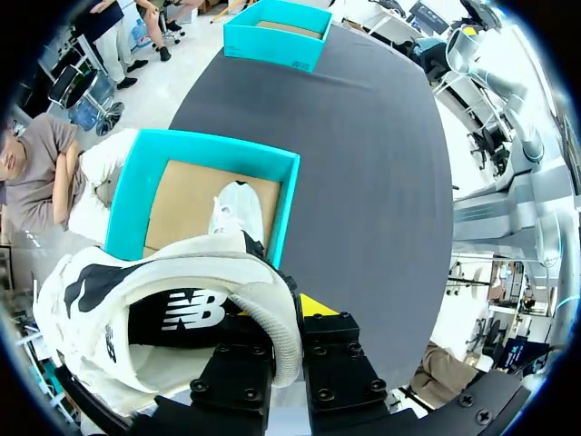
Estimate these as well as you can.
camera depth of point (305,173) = 43.5 cm.
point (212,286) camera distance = 8.0 cm.
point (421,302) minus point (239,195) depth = 14.2 cm.
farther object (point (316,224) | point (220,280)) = Point (316,224).
